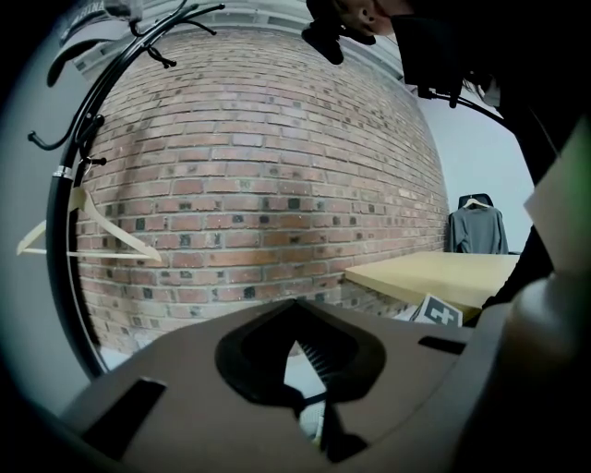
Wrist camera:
The distance from the surface at column 363, row 130 to the surface at column 184, row 299 is 1.091m.
From the viewpoint of this photo, the surface at column 365, row 262 is 0.574m away.
The depth at the surface at column 177, row 284 is 0.360m.
